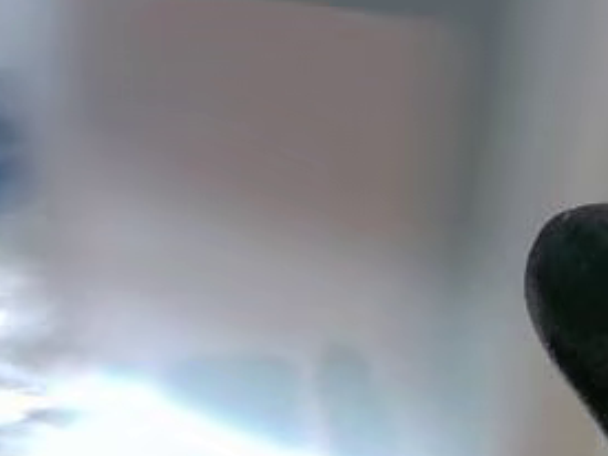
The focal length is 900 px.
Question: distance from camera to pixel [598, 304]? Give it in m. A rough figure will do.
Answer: Maybe 0.09 metres.

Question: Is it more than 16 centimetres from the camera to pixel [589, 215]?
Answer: No

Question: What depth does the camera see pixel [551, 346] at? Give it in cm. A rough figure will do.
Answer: That's 11 centimetres.

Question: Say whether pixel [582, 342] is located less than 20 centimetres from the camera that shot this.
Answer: Yes

